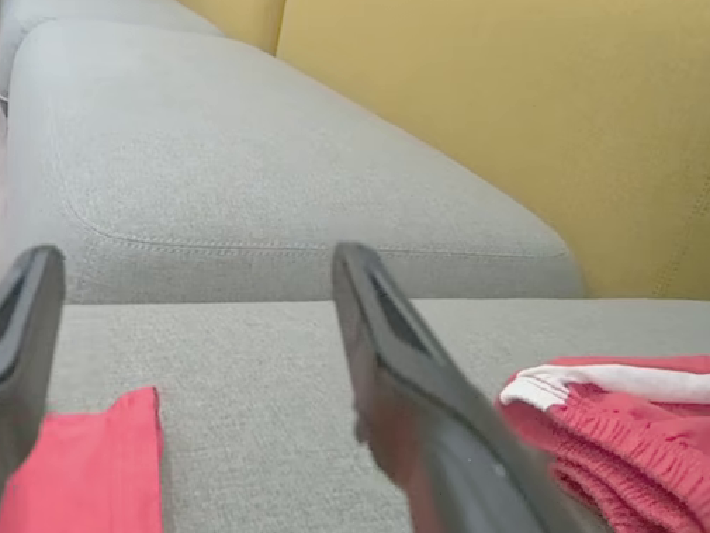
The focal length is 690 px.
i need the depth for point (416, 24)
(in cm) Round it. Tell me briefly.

Point (416, 24) is at a depth of 113 cm.

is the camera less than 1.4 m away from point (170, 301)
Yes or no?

yes

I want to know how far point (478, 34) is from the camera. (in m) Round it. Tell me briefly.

The depth of point (478, 34) is 1.01 m.

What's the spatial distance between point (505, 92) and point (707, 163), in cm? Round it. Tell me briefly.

The segment joining point (505, 92) and point (707, 163) has a length of 28 cm.

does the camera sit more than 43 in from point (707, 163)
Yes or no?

no

